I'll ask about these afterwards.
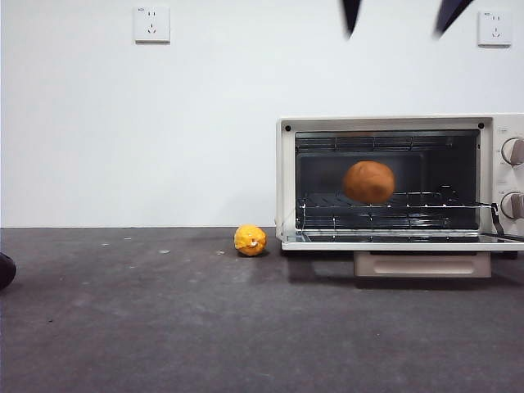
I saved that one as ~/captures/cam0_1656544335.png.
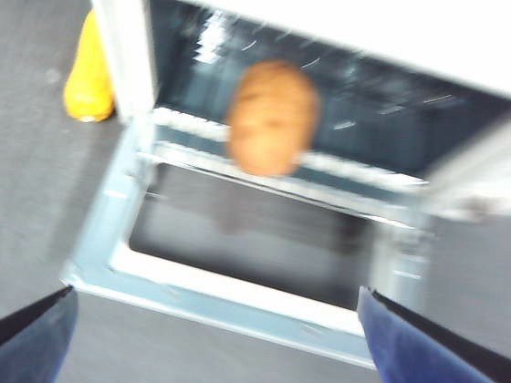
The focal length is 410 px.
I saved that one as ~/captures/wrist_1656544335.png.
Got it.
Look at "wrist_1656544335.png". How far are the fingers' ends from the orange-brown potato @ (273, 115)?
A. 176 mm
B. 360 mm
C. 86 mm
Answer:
A. 176 mm
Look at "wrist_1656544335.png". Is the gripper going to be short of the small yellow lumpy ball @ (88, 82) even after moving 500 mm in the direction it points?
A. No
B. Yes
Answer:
A. No
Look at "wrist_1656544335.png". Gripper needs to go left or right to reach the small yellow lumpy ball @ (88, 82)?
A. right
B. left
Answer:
B. left
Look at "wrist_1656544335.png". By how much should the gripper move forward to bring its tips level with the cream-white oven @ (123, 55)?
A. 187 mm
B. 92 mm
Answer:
A. 187 mm
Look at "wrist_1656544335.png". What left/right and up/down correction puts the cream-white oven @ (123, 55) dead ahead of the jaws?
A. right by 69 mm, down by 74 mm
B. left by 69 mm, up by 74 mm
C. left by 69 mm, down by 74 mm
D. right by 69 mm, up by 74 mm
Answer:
B. left by 69 mm, up by 74 mm
